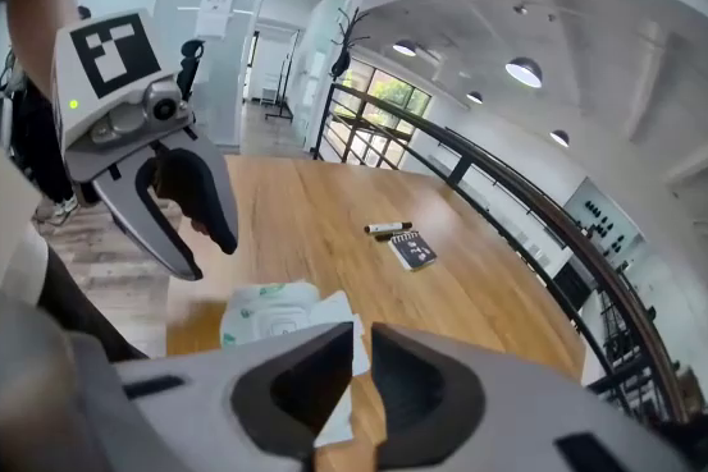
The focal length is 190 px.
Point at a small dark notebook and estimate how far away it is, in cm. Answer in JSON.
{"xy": [411, 248], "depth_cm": 42.6}
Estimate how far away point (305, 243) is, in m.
0.346
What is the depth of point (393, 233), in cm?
44.7
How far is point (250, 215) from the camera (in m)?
0.347
